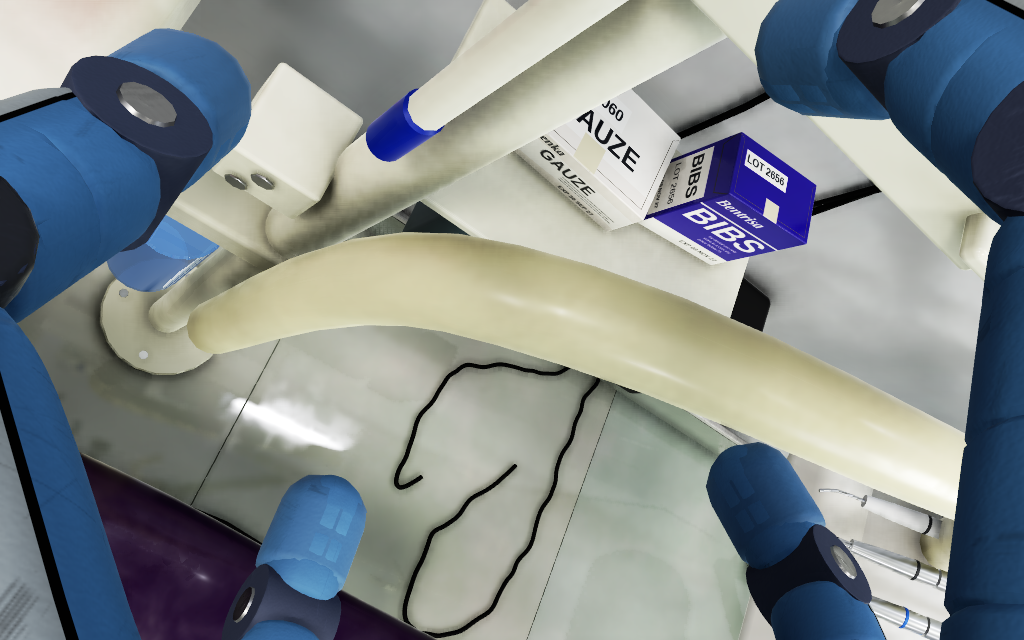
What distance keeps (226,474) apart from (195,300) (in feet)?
1.231

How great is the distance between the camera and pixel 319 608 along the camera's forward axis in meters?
0.148

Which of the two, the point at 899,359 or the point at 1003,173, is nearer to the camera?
the point at 1003,173

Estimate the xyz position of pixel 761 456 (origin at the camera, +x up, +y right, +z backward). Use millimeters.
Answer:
(-27, 50, -156)

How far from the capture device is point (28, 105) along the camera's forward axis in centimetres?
7.6

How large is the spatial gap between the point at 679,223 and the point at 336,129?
276mm

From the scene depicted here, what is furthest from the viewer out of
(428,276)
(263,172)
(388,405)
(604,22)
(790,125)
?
(388,405)

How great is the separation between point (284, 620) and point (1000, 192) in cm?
13.2

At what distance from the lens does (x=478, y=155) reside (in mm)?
341

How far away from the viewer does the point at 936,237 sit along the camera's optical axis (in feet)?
0.831

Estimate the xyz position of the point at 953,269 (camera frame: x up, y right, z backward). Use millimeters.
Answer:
(51, 443, -785)

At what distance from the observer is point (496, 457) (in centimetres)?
132.3

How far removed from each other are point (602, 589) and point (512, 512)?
0.242 m

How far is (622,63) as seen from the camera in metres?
0.255

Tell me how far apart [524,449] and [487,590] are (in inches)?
9.40

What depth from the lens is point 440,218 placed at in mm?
867

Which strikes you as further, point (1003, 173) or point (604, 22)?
point (604, 22)

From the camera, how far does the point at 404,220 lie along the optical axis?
1.155m

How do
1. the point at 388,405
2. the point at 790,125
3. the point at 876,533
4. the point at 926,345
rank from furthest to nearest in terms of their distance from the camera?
the point at 388,405
the point at 926,345
the point at 876,533
the point at 790,125

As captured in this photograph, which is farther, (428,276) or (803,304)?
(803,304)

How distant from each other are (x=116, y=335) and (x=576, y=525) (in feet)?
2.662

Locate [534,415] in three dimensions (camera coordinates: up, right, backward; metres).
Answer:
(-0.167, 0.039, -1.373)

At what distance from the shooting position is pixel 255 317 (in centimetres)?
51.2
